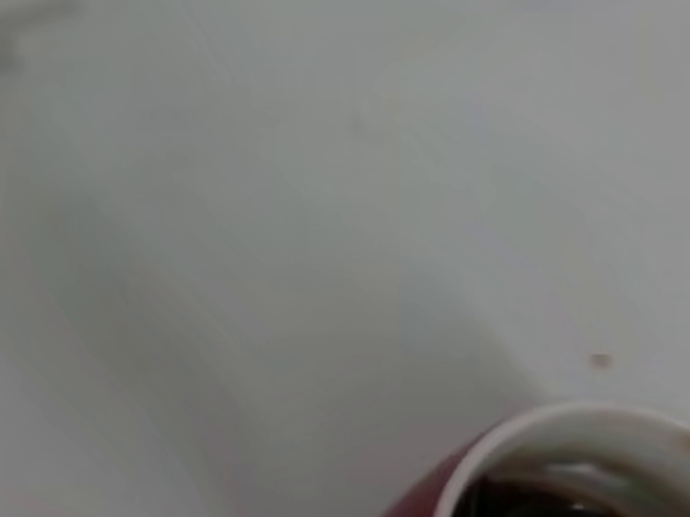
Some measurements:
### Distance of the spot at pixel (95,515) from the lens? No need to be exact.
Roughly 0.31 m

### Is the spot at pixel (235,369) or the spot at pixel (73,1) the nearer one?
The spot at pixel (235,369)

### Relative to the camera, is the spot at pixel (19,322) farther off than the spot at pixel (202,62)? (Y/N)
N

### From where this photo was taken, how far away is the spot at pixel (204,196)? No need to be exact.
Roughly 0.36 m

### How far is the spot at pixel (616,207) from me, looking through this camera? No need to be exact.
Roughly 0.39 m

